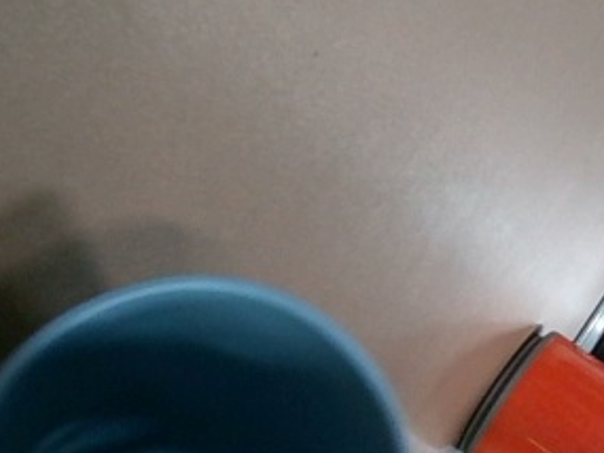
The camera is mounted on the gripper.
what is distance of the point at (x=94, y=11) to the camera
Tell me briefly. From where the picture was taken, the point at (x=94, y=11) is about 14.7 centimeters away.
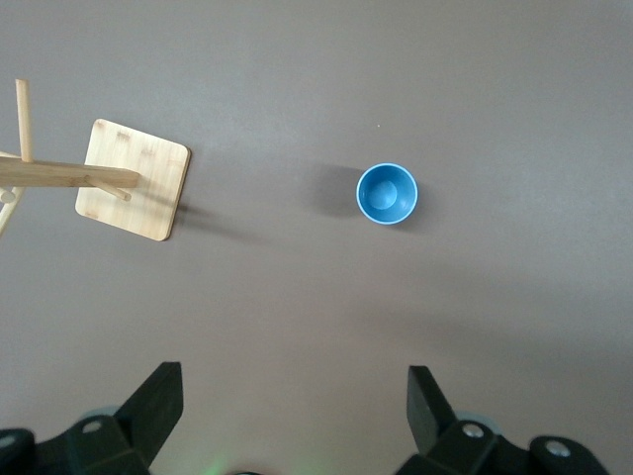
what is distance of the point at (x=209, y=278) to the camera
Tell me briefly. From where the picture was taken, the point at (x=209, y=278) is about 64.2 centimeters away.
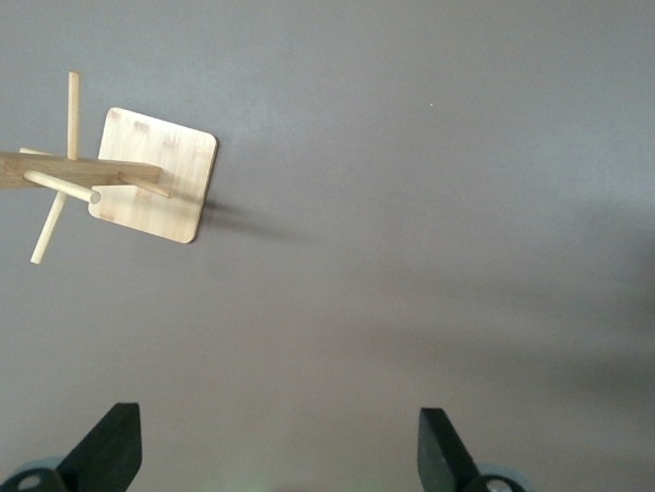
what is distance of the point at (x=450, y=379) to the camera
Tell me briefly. From where the picture was taken, the point at (x=450, y=379) is about 70.9 centimeters away.
